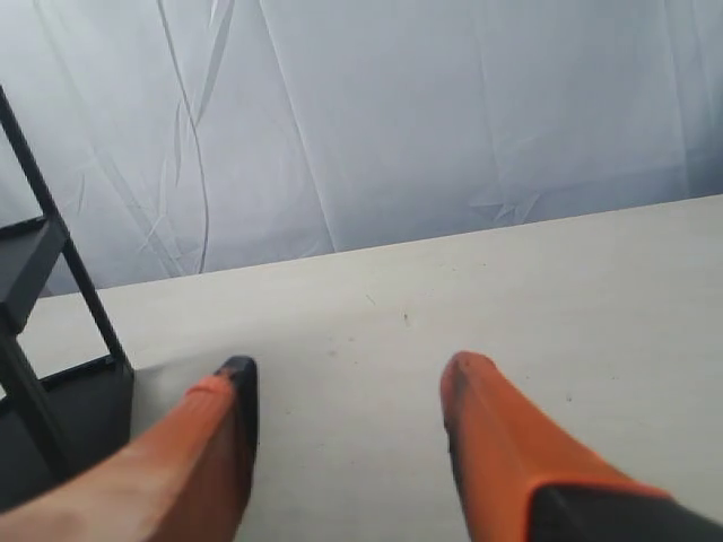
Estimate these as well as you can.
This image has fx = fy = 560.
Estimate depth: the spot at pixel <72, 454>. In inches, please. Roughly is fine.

14in

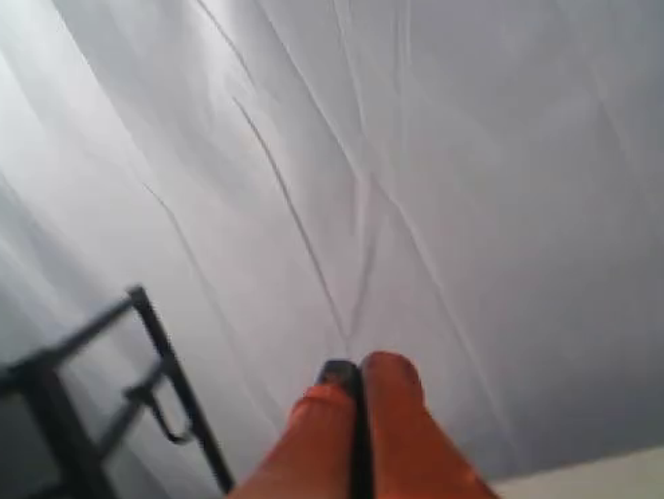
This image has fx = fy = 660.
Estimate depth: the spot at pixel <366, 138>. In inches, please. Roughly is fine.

30in

